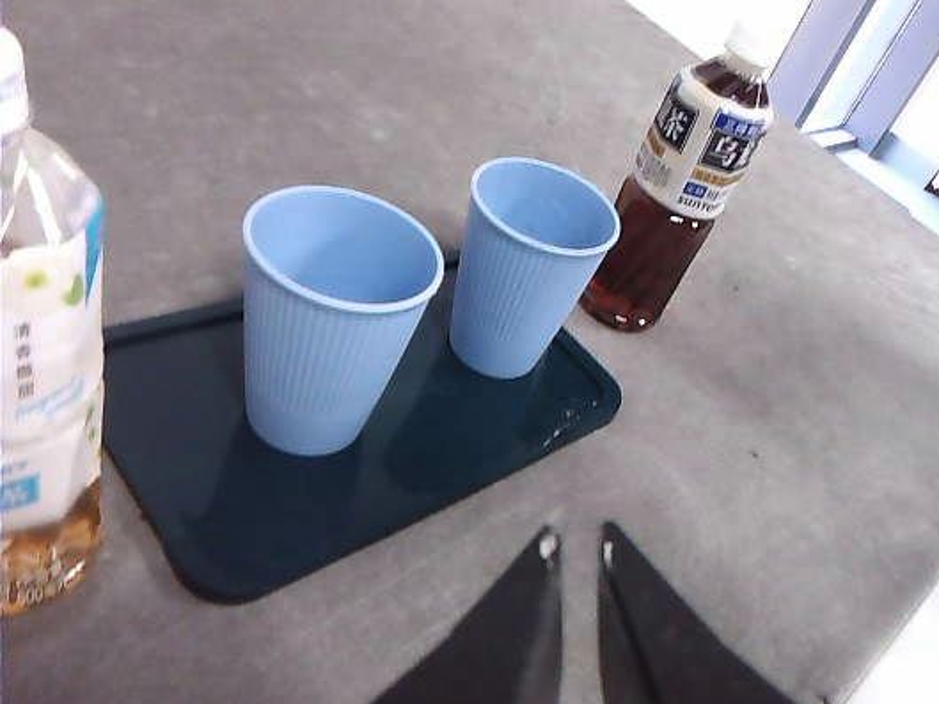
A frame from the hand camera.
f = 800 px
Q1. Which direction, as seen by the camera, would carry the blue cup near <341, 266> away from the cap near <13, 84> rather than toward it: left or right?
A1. right

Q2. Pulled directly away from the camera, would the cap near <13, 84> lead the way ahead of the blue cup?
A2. no

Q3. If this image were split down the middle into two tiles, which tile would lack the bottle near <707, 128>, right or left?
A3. left

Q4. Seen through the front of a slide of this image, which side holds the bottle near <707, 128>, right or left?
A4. right

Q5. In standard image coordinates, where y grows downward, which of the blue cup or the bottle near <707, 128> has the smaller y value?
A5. the bottle

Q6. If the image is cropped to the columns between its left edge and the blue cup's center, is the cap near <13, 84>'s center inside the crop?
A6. yes

